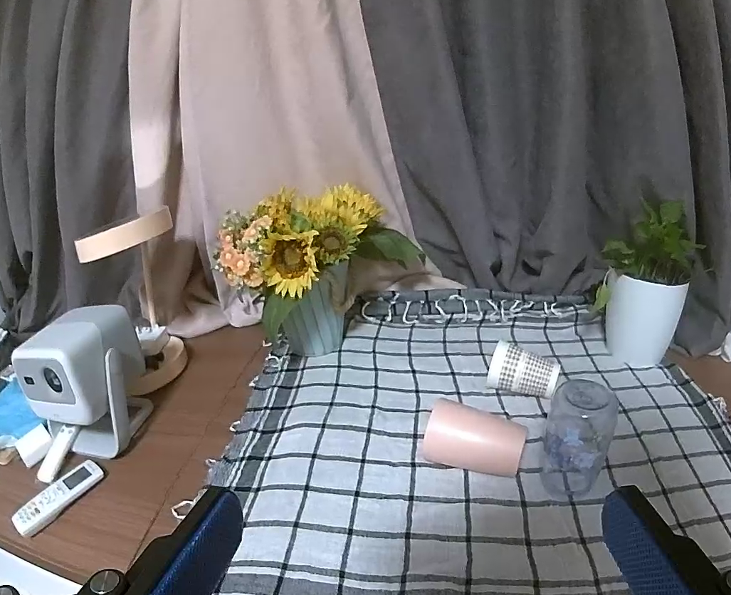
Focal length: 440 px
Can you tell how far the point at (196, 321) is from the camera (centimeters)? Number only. 89.7
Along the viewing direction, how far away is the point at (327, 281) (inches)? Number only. 26.9
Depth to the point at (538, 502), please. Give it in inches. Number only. 15.6
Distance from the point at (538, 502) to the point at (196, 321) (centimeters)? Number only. 76.1
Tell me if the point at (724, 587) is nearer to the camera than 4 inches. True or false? True.
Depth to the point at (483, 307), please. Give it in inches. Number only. 31.8
